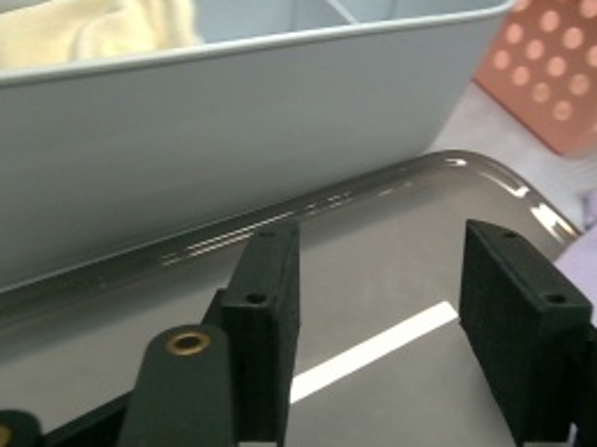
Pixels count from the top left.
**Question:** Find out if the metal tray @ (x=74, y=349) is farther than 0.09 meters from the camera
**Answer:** Yes.

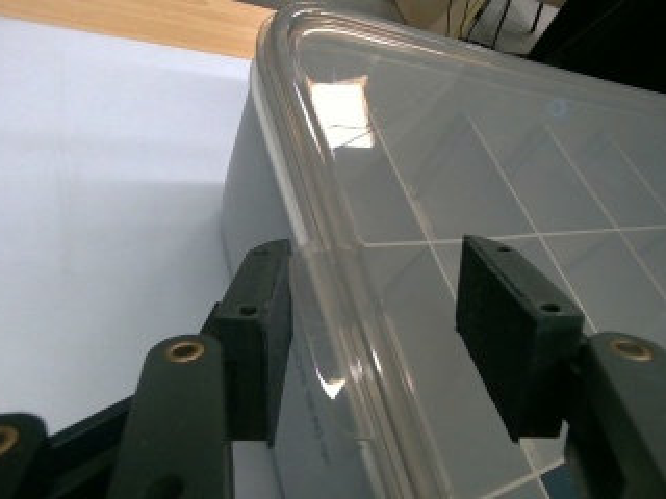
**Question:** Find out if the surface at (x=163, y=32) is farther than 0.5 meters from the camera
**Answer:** No.

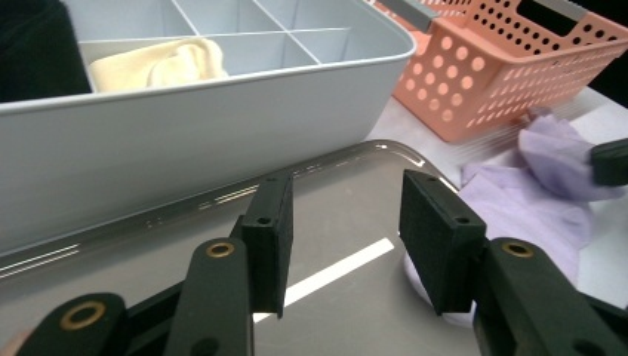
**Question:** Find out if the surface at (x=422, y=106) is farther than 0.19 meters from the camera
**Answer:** Yes.

